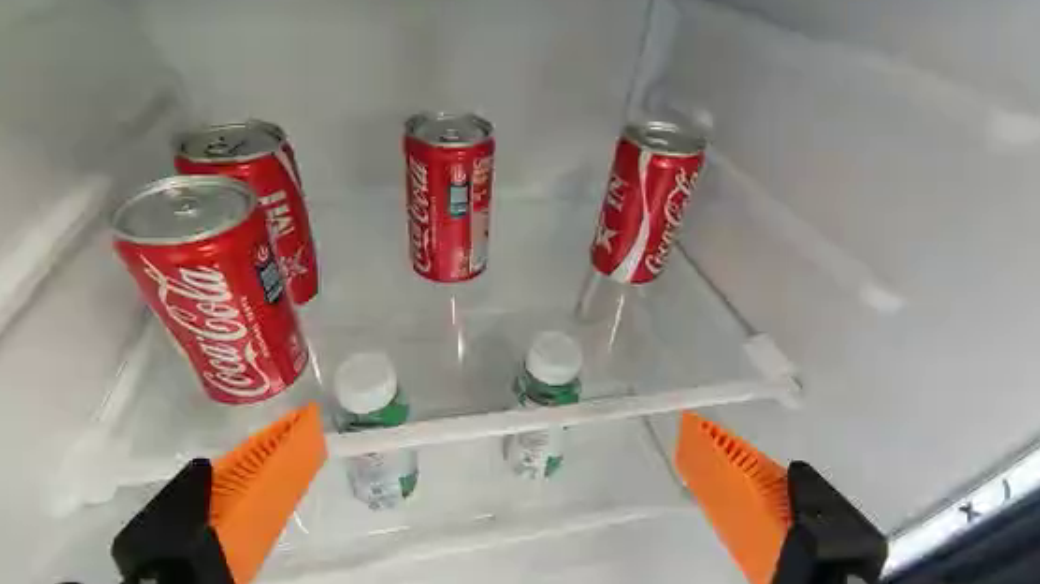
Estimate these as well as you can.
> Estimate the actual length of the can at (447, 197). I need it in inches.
I'd guess 4.3 in.
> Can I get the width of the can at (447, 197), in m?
Around 0.054 m across.
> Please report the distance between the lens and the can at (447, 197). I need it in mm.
The depth is 272 mm.
